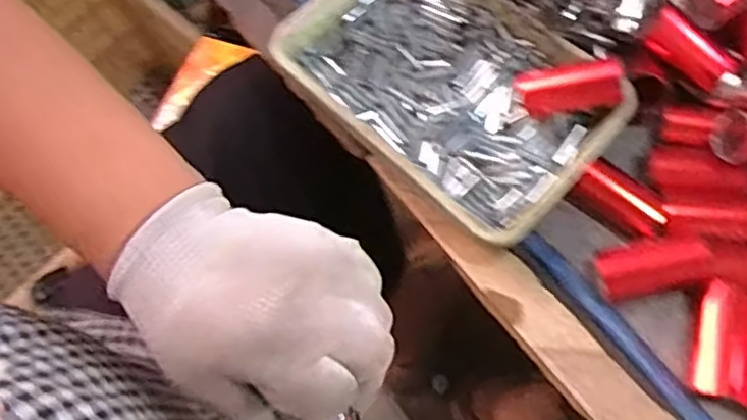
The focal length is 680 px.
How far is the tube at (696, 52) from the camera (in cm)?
43.1
